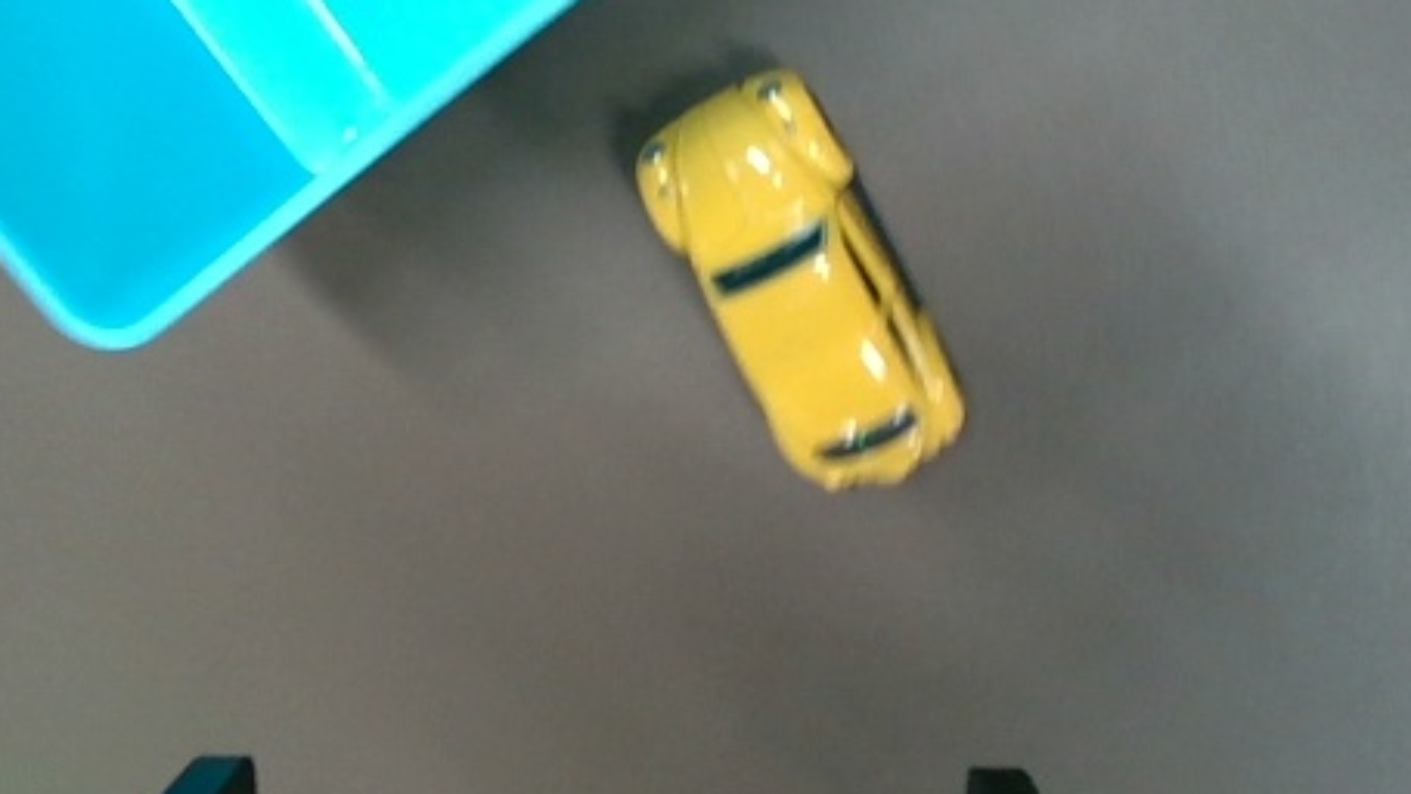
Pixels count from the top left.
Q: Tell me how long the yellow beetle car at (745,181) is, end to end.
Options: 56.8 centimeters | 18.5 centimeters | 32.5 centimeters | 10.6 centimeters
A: 10.6 centimeters
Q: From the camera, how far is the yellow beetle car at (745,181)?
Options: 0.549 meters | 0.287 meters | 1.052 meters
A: 0.287 meters
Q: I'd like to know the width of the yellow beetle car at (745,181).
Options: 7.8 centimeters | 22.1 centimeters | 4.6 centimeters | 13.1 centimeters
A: 4.6 centimeters
